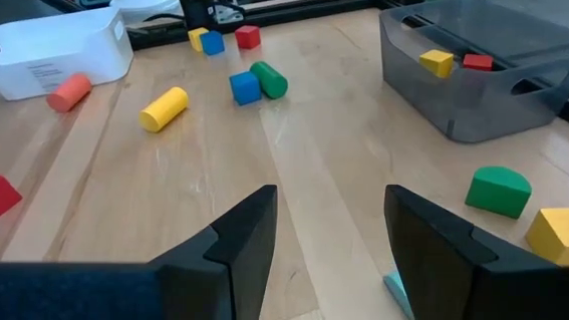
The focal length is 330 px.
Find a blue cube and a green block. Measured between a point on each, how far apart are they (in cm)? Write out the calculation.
Blue cube: at (244, 82), depth ≈ 40.6 cm
Green block: at (498, 195), depth ≈ 24.4 cm
Offset across the image ≈ 24.7 cm
Depth offset = 40.6 - 24.4 = 16.2 cm
Distance = sqrt(offset across the image^2 + depth offset^2) = sqrt(24.7^2 + 16.2^2) = 29.5 cm
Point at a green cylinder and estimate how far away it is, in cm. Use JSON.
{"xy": [273, 82], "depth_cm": 41.1}
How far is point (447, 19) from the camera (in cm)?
46.3
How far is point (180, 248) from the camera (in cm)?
6.4
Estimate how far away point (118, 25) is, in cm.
52.7
